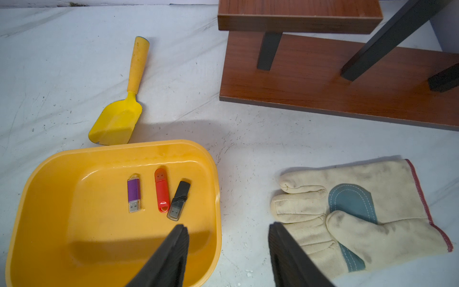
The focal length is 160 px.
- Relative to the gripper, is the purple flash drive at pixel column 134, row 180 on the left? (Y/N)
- Y
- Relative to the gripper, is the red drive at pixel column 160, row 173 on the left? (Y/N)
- Y
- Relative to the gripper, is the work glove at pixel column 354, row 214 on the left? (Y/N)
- N
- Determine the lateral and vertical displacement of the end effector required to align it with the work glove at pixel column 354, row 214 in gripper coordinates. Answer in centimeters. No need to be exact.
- To line the gripper up with the work glove at pixel column 354, row 214 in its own frame, it should move 20 centimeters to the right and 12 centimeters down.
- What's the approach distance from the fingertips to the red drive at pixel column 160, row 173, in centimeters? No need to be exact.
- 15 centimeters more.
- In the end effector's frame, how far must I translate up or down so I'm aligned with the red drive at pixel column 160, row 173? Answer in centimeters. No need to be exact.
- The gripper's vertical error to the red drive at pixel column 160, row 173, expressed in its own frame, is 8 centimeters down.
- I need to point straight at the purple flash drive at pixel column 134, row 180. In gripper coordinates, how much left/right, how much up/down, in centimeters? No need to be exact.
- It's 15 centimeters to the left and 8 centimeters down in the gripper's frame.
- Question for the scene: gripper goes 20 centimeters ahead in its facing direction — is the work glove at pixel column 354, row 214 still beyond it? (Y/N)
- N
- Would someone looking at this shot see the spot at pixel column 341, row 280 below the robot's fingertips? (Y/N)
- Y.
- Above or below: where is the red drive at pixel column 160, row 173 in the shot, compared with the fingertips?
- The red drive at pixel column 160, row 173 appears above the fingertips in the shot.
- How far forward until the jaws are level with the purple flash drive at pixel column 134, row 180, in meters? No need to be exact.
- Something like 0.14 meters.
